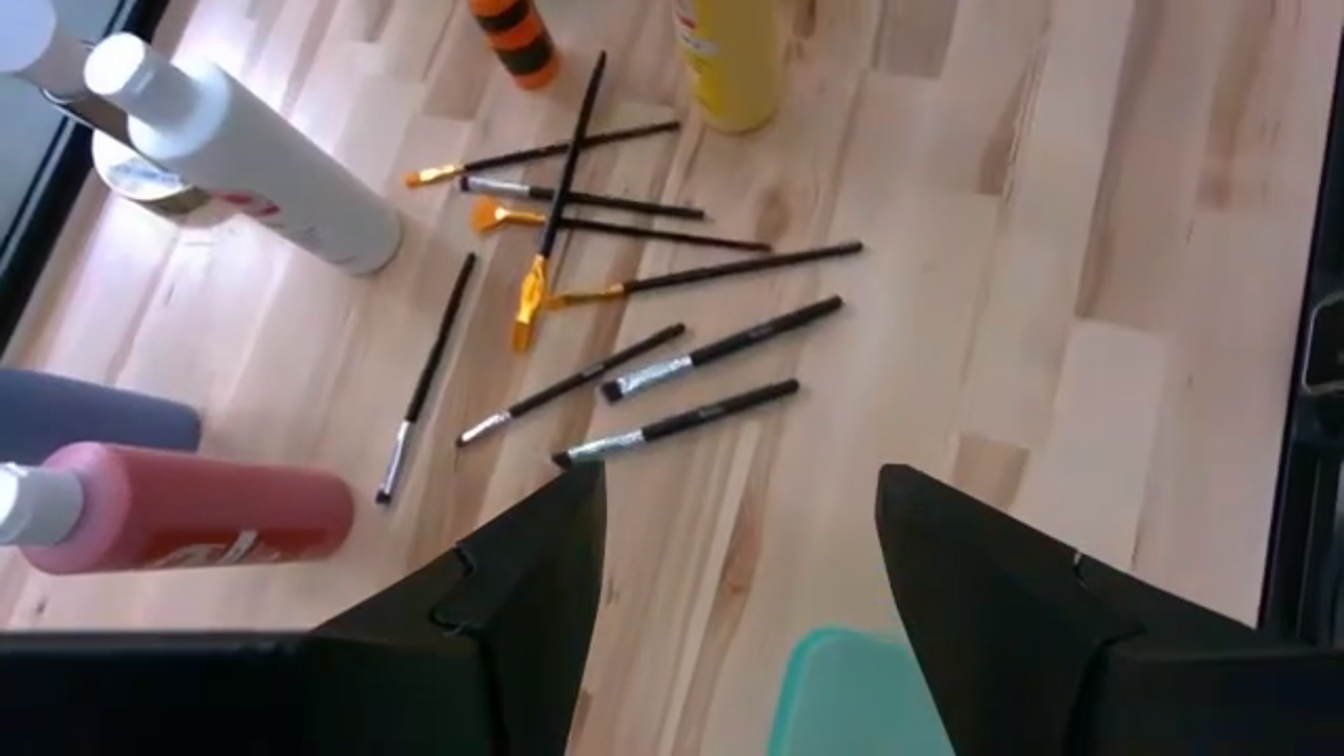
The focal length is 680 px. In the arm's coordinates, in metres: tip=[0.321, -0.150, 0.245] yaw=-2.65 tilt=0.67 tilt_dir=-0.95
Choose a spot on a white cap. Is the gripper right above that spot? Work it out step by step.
White cap: pixel (38, 492)
Spot straight below the gripper: (746, 569)
Offset right in the picture ≈ -0.241 m
Offset up in the picture ≈ 0.019 m
Picture right, in the arm's axes = (cos(yaw), sin(yaw)) = (cos(-2.65), sin(-2.65)) = (-0.882, -0.472)
Picture up, in the arm's axes = (-sin(yaw), cos(yaw)) = (0.472, -0.882)
Move = offset right × picture right + offset up × picture up = -0.241 × (-0.882, -0.472) + 0.019 × (0.472, -0.882) = (0.222, 0.097) m
Target = tip + move = (0.321, -0.150) + (0.222, 0.097) = (0.543, -0.053) m
Distance to move = √(0.222² + 0.097²) = 0.242 m
Lined up (within 0.02 m)? 0.242 ≥ 0.02, so no
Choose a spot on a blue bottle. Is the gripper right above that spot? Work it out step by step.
Blue bottle: pixel (57, 410)
Spot straight below the gripper: (746, 569)
Offset right in the picture ≈ -0.335 m
Offset up in the picture ≈ 0.073 m
Picture right, in the arm's axes = (cos(yaw), sin(yaw)) = (cos(-2.65), sin(-2.65)) = (-0.882, -0.472)
Picture up, in the arm's axes = (-sin(yaw), cos(yaw)) = (0.472, -0.882)
Move = offset right × picture right + offset up × picture up = -0.335 × (-0.882, -0.472) + 0.073 × (0.472, -0.882) = (0.330, 0.094) m
Target = tip + move = (0.321, -0.150) + (0.330, 0.094) = (0.651, -0.056) m
Distance to move = √(0.330² + 0.094²) = 0.343 m
Lined up (within 0.02 m)? 0.343 ≥ 0.02, so no
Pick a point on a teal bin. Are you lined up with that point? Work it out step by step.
Teal bin: pixel (855, 710)
Spot straight below the gripper: (746, 569)
Offset right in the picture ≈ 0.049 m
Offset up in the picture ≈ -0.064 m
Picture right, in the arm's axes = (cos(yaw), sin(yaw)) = (cos(-2.65), sin(-2.65)) = (-0.882, -0.472)
Picture up, in the arm's axes = (-sin(yaw), cos(yaw)) = (0.472, -0.882)
Move = offset right × picture right + offset up × picture up = 0.049 × (-0.882, -0.472) + (-0.064) × (0.472, -0.882) = (-0.073, 0.033) m
Target = tip + move = (0.321, -0.150) + (-0.073, 0.033) = (0.248, -0.117) m
Distance to move = √((-0.073)² + 0.033²) = 0.080 m
Lined up (within 0.02 m)? 0.080 ≥ 0.02, so no
